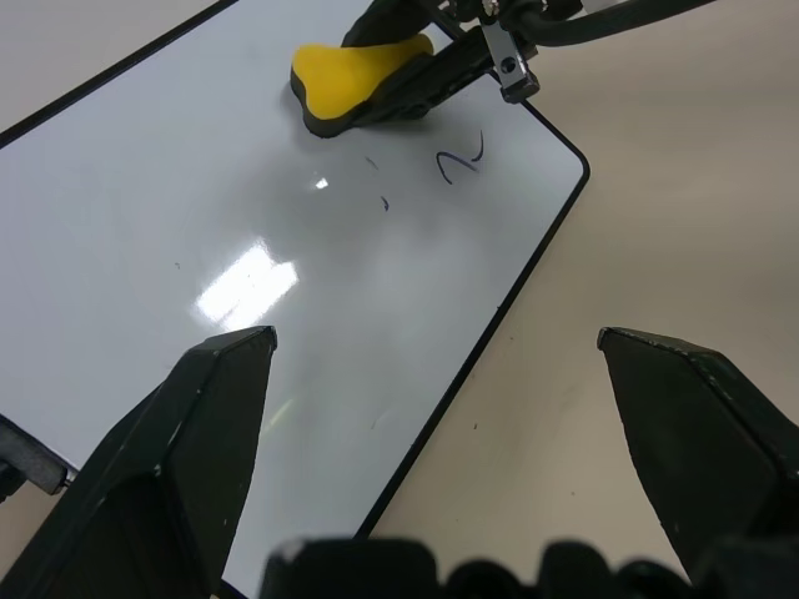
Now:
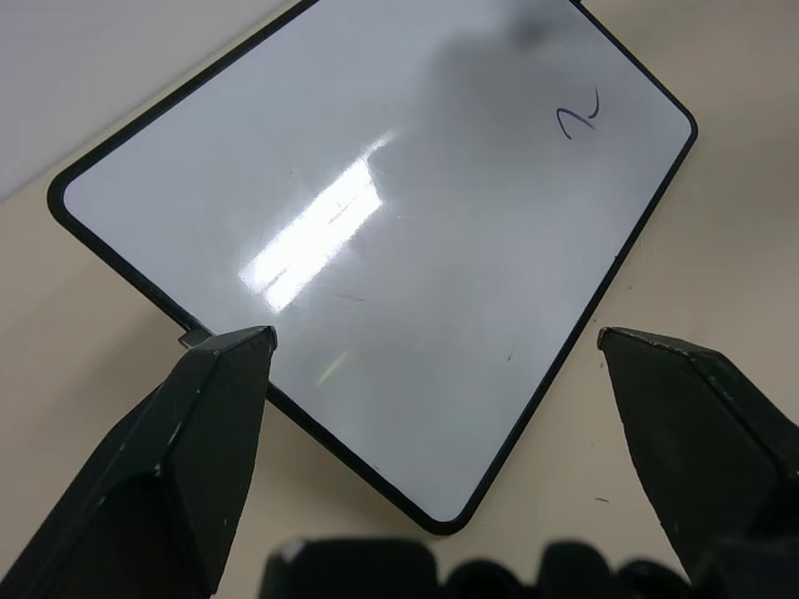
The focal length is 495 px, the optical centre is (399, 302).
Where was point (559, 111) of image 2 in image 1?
[440, 155]
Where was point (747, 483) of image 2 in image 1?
on the gripper
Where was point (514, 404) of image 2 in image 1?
[378, 477]
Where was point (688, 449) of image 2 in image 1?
on the gripper
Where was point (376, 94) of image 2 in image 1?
[231, 143]
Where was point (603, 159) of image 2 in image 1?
[487, 204]
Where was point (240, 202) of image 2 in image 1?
[58, 270]
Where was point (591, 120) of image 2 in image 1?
[474, 163]
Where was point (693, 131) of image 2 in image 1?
[585, 172]
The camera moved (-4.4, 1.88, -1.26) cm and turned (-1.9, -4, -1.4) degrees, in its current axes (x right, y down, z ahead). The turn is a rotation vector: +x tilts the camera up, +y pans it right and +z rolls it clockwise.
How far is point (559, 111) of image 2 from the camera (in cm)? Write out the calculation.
Match in image 1: (440, 155)
Lens distortion: small
Without the rotation = (440, 155) rotated by (1.9, 4, 1.4) degrees = (480, 137)
Parallax in x = 480 - 559 = -79 px
Pixels from centre = 480 - 399 = 81 px
Depth = (focal length × move right - pixels from centre × move ahead) / parallax = (495 × (-4.4) - 81 × (-1.26)) / (-79) = (-2178 - (-102.06)) / (-79) = -2075.94 / (-79) = 26.3 cm
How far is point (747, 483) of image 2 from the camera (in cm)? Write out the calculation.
Match in image 1: it moves with the camera, so can't triangulate
Depth ≈ 6.3 cm
